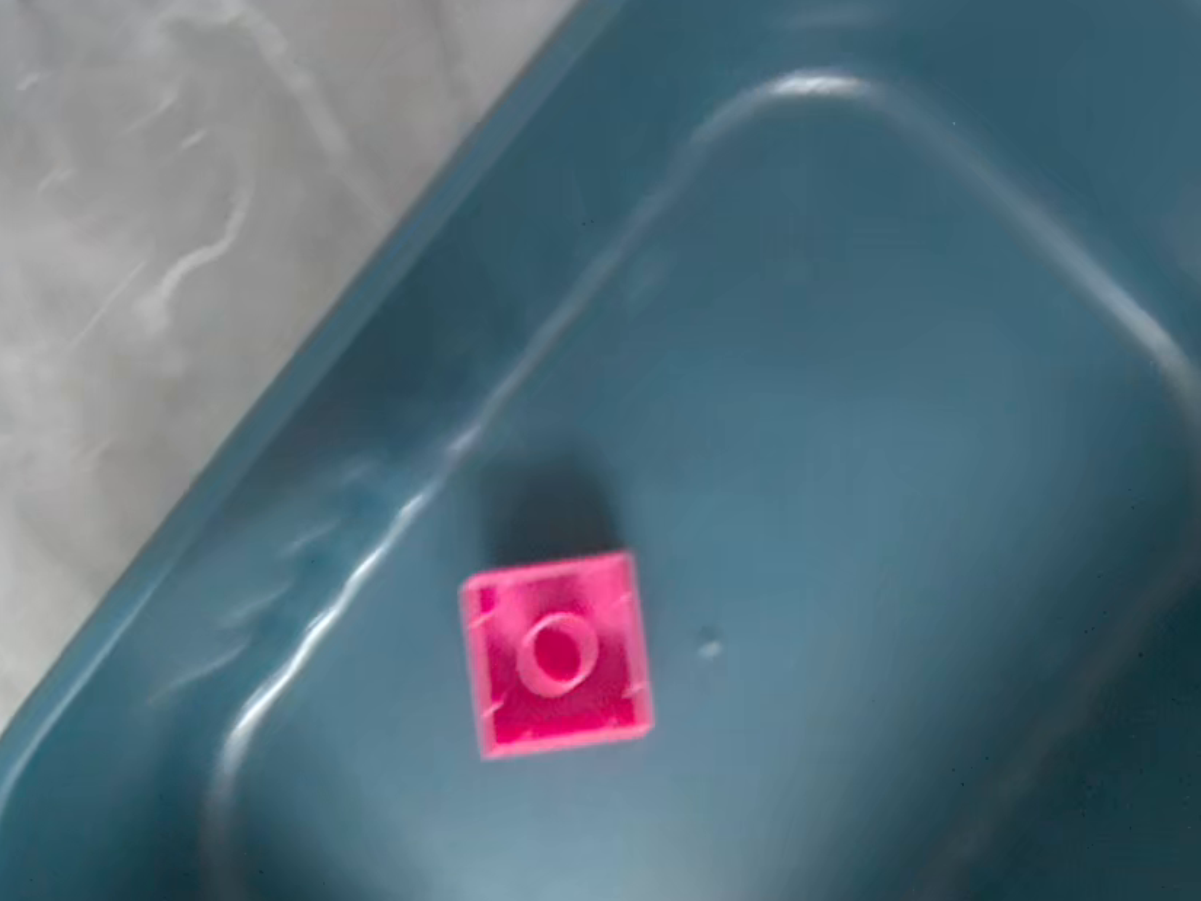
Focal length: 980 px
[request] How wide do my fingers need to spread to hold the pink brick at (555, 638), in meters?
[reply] 0.033 m.
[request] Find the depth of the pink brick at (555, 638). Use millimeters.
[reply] 186 mm.
